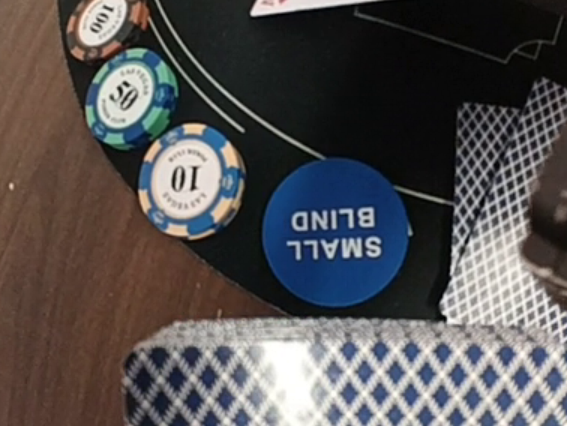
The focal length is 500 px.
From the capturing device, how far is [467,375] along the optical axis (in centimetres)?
5.5

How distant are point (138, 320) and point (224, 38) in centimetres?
11.4

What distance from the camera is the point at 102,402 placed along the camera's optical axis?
0.619ft

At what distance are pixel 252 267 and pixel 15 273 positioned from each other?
12.1 centimetres

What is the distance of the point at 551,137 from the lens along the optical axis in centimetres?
14.5

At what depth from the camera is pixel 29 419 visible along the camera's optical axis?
200 millimetres

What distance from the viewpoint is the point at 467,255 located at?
0.147 metres

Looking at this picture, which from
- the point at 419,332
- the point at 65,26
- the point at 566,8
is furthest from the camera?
the point at 65,26

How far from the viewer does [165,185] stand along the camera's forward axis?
177 millimetres

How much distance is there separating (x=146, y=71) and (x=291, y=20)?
0.196ft

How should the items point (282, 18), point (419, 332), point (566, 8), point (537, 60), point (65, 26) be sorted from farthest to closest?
1. point (65, 26)
2. point (282, 18)
3. point (537, 60)
4. point (566, 8)
5. point (419, 332)

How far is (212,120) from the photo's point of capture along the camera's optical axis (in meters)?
0.187

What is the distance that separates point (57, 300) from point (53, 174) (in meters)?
0.055

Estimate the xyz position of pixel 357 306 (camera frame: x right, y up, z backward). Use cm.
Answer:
(2.4, -3.0, -16.0)

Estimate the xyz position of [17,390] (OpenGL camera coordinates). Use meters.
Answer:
(-0.125, -0.081, -0.204)

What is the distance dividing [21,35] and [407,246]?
223 mm

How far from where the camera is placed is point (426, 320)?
153mm

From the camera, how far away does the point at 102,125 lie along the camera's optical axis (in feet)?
0.624

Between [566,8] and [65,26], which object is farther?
[65,26]

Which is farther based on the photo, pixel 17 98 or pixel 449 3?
pixel 17 98

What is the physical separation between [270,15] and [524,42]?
9.6cm

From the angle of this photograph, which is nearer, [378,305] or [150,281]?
[378,305]

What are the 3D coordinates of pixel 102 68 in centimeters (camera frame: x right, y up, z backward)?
(-7.6, 5.9, -19.5)
